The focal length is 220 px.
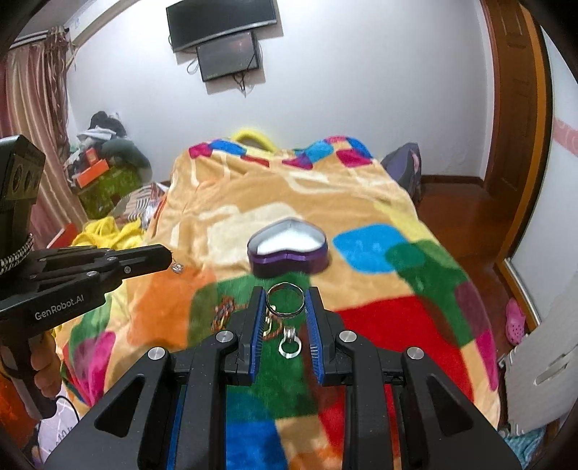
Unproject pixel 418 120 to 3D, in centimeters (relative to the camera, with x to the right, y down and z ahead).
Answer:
(101.5, -87.5, 125.0)

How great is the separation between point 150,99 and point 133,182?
0.711 m

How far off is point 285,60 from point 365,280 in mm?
1485

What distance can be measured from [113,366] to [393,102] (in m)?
1.800

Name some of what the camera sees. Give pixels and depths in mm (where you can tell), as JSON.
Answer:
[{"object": "silver ring", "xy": [284, 300]}, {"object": "small silver charm", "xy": [290, 345], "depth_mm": 195}, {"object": "bed", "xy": [379, 307], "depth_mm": 200}, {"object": "colourful chain", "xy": [225, 311]}]

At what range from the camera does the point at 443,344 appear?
0.154 metres

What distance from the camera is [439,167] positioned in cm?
145.4

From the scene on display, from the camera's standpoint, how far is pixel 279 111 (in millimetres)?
1339

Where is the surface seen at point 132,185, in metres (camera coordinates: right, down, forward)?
(-1.264, -0.456, 1.549)

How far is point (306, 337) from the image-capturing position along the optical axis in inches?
7.86

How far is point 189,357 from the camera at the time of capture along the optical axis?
69 millimetres

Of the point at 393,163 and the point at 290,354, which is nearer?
the point at 290,354

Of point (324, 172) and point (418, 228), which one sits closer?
point (418, 228)

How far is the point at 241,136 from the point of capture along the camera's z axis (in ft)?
4.689

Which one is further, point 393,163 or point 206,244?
point 393,163

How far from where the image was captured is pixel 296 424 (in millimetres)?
132

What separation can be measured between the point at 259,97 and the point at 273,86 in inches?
4.70

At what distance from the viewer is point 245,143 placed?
4.823ft
